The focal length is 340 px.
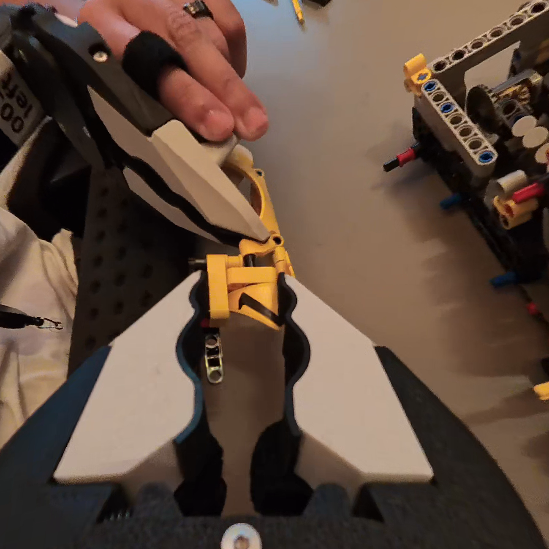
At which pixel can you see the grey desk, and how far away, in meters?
(347, 301), 0.190 meters

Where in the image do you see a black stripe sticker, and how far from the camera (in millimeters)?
(258,309), 145 millimeters

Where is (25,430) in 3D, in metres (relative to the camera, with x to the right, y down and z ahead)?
(-0.052, 0.033, 0.063)

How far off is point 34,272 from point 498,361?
337 millimetres

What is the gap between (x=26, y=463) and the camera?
5.7 cm

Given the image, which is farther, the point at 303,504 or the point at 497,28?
the point at 497,28

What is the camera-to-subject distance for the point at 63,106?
0.600 feet

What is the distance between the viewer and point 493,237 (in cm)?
16.9

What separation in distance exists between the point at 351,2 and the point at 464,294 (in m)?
0.241

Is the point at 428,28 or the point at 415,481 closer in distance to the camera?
the point at 415,481

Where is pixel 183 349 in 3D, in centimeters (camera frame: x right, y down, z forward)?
(-2.6, 2.2, 9.1)

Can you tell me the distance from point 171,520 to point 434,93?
0.194m

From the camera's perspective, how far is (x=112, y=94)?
0.474 feet

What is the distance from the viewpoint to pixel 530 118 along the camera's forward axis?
0.509ft

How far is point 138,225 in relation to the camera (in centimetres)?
24.6

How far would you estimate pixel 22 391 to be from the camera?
8.63 inches

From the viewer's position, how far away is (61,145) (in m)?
0.401

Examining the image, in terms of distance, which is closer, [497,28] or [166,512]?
[166,512]

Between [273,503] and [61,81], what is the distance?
8.93 inches
